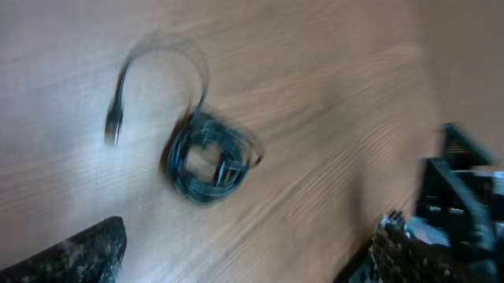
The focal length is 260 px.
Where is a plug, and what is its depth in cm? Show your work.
Position in the image: (114, 116)
Edge pixels: (110, 143), (117, 99)
Apparent span = sqrt((117 - 110)^2 + (143 - 99)^2) = 45 px
True span: about 4.9 cm
Depth = focal length * true span / apparent span = 260 * 4.9 / 45 = 28.3 cm
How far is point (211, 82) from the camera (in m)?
0.35
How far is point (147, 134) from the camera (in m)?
0.30
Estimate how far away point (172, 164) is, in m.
0.31
